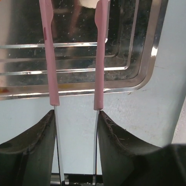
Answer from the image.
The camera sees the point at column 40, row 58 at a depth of 26 cm.
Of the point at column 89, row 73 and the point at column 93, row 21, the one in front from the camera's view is the point at column 93, row 21.
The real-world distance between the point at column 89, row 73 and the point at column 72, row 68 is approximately 3 cm.
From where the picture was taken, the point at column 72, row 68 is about 28 cm away.
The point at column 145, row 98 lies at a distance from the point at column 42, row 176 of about 30 cm.
